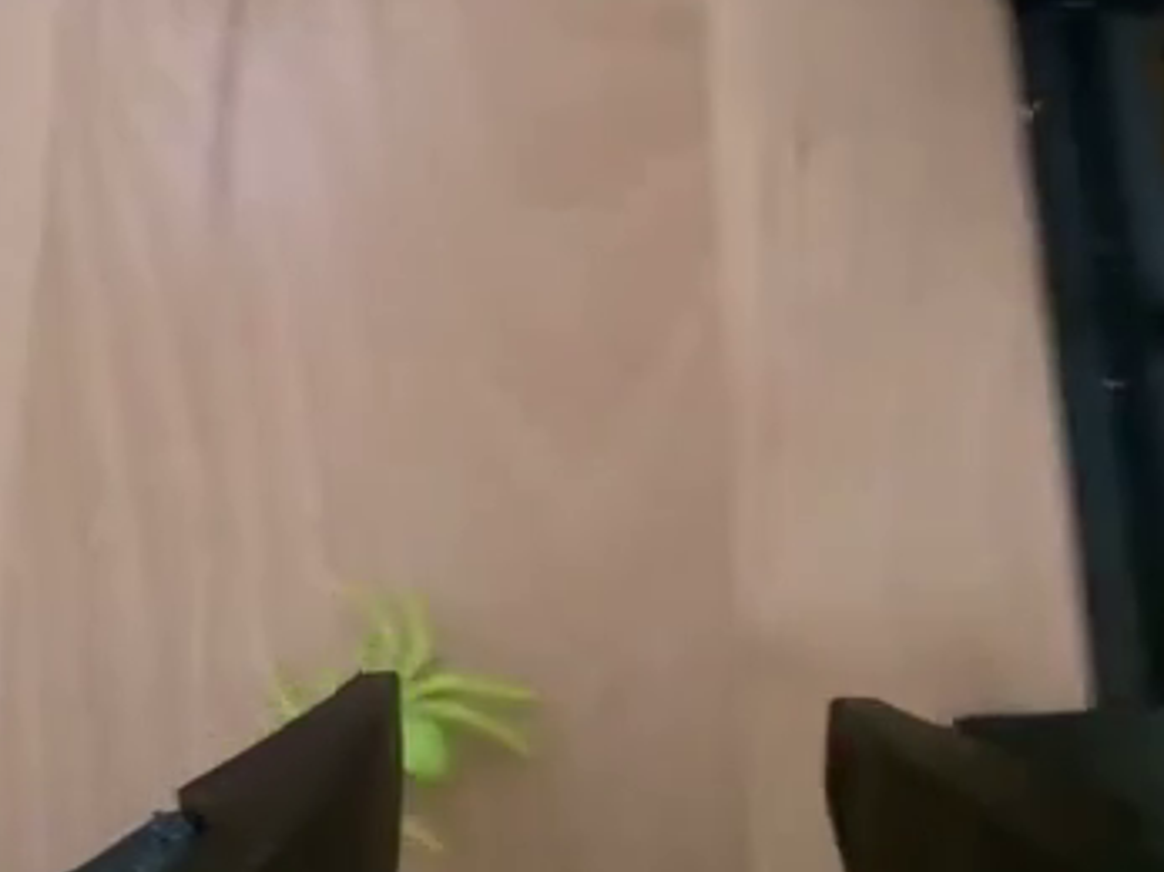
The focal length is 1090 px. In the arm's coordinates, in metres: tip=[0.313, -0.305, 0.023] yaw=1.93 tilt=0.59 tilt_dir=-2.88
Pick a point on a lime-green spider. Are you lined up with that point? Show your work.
Lime-green spider: at (454, 702)
Where the gripper would land: (588, 742)
Gap right in the picture ≈ -0.015 m
Gap up in the picture ≈ 0.005 m
Picture right, in the arm's axes = (cos(yaw), sin(yaw)) = (cos(1.93), sin(1.93)) = (-0.352, 0.936)
Picture up, in the arm's axes = (-sin(yaw), cos(yaw)) = (-0.936, -0.352)
Move = gap right × picture right + gap up × picture up = -0.015 × (-0.352, 0.936) + 0.005 × (-0.936, -0.352) = (0.001, -0.016) m
Goal = tip + move = (0.313, -0.305) + (0.001, -0.016) = (0.314, -0.321) m
Length of the move = √(0.001² + (-0.016)²) = 0.016 m
Lined up (within 0.02 m)? 0.016 < 0.02, so yes
